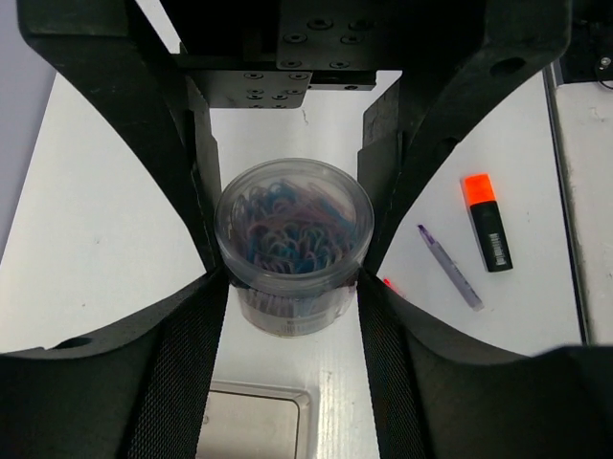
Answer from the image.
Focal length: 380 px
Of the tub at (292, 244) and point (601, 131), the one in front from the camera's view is the tub at (292, 244).
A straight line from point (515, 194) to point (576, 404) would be 427 millimeters long.
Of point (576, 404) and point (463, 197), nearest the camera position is point (576, 404).
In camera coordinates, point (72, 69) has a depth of 75 millimeters.
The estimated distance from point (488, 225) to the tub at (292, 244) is 319 millimeters.
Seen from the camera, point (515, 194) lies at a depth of 404 millimeters.
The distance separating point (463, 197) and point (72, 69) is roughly 406 millimeters.
